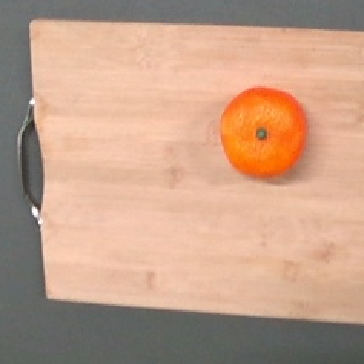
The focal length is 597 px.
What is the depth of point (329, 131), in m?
0.472
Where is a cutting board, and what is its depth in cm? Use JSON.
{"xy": [190, 229], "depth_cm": 50.7}
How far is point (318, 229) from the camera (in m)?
0.497
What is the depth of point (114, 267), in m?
0.524
